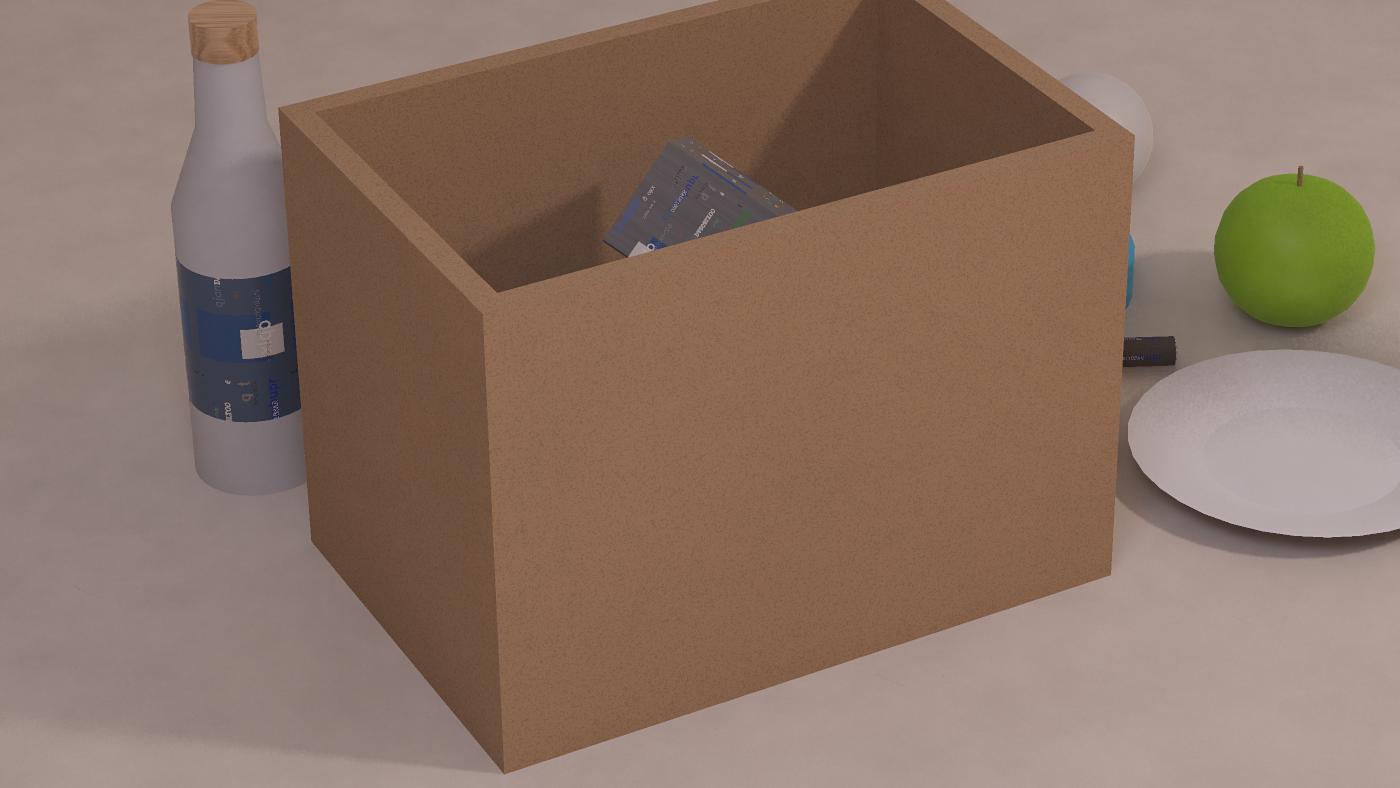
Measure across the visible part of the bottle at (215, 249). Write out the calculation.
Physical span: about 5.2 cm
Opposite edges: (175, 252), (288, 244)
Span in the image = sqrt((288 - 175)^2 + (252 - 244)^2) = 113 px
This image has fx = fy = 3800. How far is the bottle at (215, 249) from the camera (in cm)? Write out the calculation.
Distance from the camera = focal length * physical span / span in the image = 3800 * 5.2 / 113 = 174.9 cm
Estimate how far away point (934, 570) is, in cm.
163.5
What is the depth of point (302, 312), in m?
1.647
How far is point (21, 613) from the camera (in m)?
1.673
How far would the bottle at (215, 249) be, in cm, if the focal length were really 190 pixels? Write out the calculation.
Distance from the camera = focal length * physical span / span in the image = 190 * 5.2 / 113 = 8.7 cm
